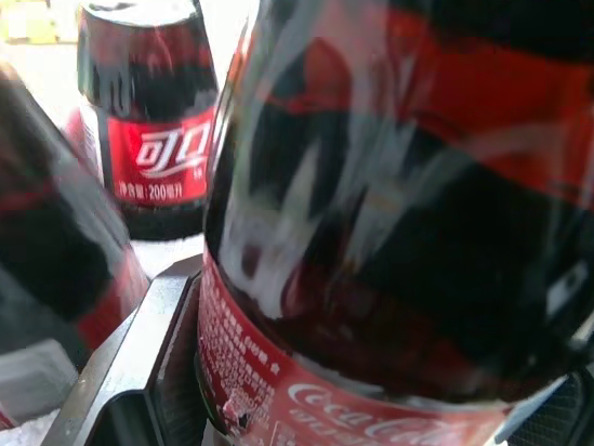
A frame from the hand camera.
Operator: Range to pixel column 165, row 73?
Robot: 14.2 centimetres
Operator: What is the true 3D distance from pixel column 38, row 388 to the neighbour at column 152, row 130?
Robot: 8.6 centimetres
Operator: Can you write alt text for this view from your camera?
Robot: Close-up of dark drink bottles with red labels, one of them filling most of the view.
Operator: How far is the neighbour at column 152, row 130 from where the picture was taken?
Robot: 14.8 centimetres
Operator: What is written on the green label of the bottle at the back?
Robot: Its label is red, not green.
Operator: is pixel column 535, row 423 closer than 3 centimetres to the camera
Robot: nope
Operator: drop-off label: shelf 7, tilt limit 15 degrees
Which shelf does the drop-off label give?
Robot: The drop-off label gives shelf 7.
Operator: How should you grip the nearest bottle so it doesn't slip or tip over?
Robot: Firmly but gently, keeping it upright.
